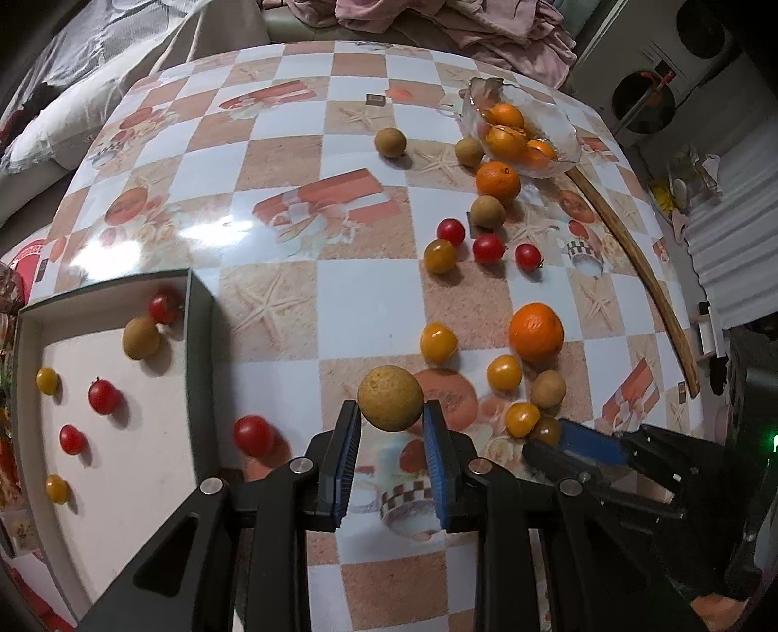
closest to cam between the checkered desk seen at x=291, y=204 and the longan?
the longan
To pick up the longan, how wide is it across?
1.0 inches
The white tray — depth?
5.2 inches
